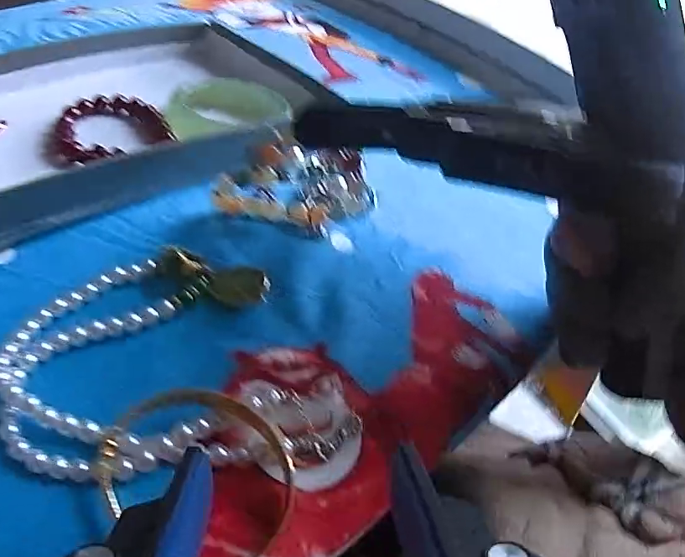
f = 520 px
Q: The spot at pixel (181, 110): more than 5.7 inches from the lens or not?
A) No
B) Yes
A: B
Q: Which is closer: the spot at pixel (334, 543), the spot at pixel (610, 448)?
A) the spot at pixel (610, 448)
B) the spot at pixel (334, 543)
A: B
Q: Please report the distance between the lens and the spot at pixel (448, 485).
A) 7.9 inches
B) 13.1 inches
C) 4.7 inches
A: A
